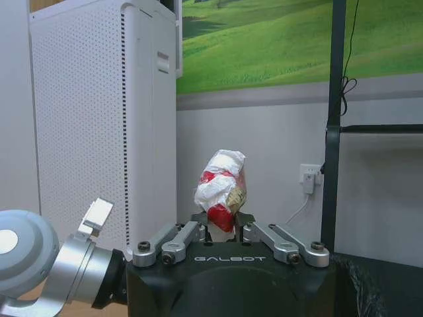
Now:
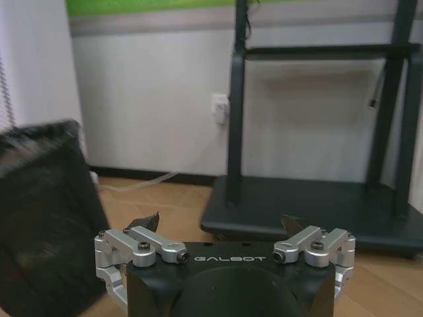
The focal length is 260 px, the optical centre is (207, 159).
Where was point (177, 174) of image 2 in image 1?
hidden
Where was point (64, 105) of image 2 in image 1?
[165, 171]
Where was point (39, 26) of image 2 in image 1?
[157, 107]
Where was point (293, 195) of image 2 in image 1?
[404, 289]
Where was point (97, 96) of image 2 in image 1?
[189, 160]
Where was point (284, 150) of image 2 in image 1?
[385, 229]
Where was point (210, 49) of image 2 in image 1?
[300, 121]
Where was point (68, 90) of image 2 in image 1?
[169, 157]
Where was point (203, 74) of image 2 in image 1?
[293, 144]
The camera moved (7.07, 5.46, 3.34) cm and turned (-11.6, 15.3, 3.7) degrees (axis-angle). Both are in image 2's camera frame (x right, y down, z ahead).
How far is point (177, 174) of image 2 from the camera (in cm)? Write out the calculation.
In image 1: hidden, so can't triangulate
Estimated depth ≈ 126.9 cm
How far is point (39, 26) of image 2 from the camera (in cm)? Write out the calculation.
In image 1: (157, 107)
Lens distortion: small
Corrected for the turn = (157, 107) rotated by (11.6, -15.3, -3.7) degrees = (67, 47)
Disparity in x = 67 - 39 = 28 px
Pixels from centre = 67 - 207 = -140 px
Depth = (focal length × move right - pixels from centre × move ahead) / disparity = (260 × 7.07 - (-140) × 3.34) / 28 = (1838.2 - (-467.6)) / 28 = 2305.8 / 28 = 82.4 cm
